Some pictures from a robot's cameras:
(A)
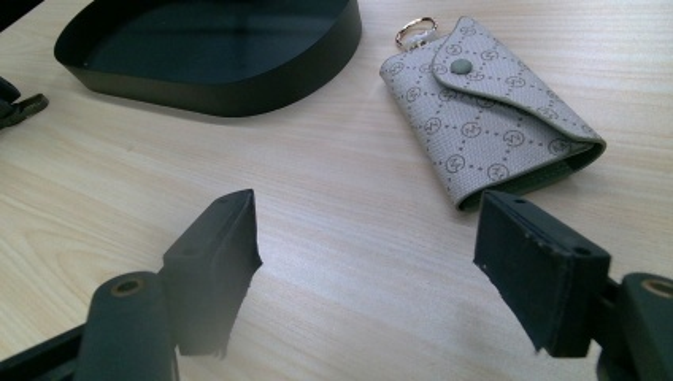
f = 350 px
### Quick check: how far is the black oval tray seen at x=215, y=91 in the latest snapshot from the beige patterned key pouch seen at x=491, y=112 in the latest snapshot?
6.4 inches

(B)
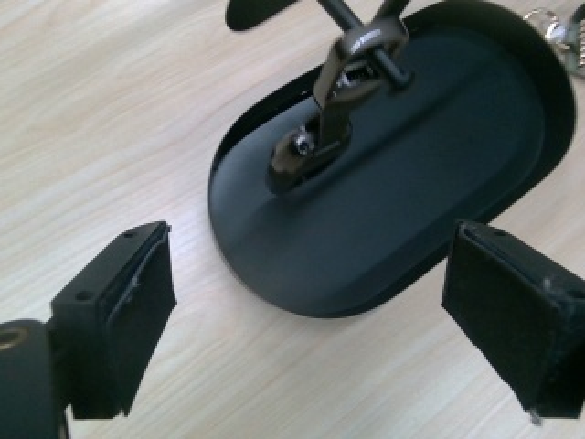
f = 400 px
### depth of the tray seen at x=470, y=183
12.2 inches

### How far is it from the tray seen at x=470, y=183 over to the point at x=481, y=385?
5.7 inches

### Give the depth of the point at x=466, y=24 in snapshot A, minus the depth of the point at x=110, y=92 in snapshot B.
-3.1 inches

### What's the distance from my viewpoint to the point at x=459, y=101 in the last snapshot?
12.6 inches

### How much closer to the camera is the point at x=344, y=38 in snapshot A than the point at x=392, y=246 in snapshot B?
2.4 inches

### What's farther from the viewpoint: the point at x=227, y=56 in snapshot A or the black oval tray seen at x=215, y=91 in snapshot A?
the point at x=227, y=56 in snapshot A

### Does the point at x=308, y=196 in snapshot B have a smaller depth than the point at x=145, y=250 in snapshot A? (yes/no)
no

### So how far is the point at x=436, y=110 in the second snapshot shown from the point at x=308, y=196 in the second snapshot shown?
5.0 inches

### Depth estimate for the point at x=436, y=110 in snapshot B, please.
12.4 inches

